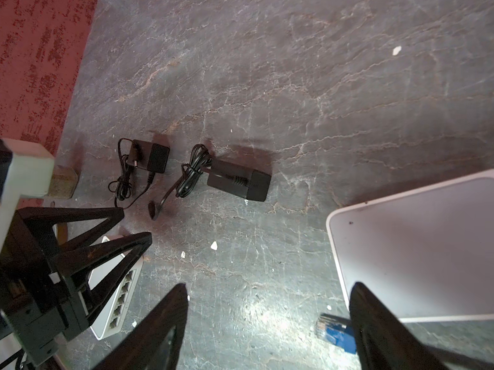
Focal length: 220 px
Where is the blue network plug at 335,328 vertically relative to where my hand is pointing, in the wrist camera image? Round it. Spell it out.
Three inches down.
In order to align with the blue network plug at 335,328, should the arm translate left or right?
Right.
Is the white box at 444,245 positioned to the left or right of the gripper in this frame?
Right.
